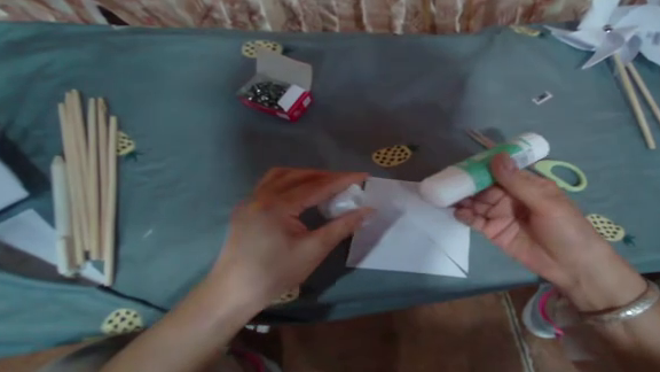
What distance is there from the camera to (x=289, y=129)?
14.16 inches

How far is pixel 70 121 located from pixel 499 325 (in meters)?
0.741

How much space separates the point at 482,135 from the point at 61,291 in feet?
1.241

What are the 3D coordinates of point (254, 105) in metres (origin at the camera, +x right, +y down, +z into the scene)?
(-0.066, -0.100, 0.366)

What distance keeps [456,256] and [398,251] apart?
49mm

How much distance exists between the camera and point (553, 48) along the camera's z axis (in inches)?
14.07

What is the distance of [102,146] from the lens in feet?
1.232

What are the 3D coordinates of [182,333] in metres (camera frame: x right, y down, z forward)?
(-0.078, 0.108, 0.231)

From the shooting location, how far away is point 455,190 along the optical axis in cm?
22.5

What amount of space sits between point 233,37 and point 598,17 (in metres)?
0.386

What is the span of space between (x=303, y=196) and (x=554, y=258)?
173 millimetres

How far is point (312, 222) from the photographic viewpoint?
0.871 ft

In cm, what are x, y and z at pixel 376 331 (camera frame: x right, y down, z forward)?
(9.2, 35.9, 69.0)

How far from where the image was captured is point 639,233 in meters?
0.278

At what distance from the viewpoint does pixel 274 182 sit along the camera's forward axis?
25.2 cm

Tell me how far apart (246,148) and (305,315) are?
21.1 centimetres

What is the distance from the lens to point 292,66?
34.2cm

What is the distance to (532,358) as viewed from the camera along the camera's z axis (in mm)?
631
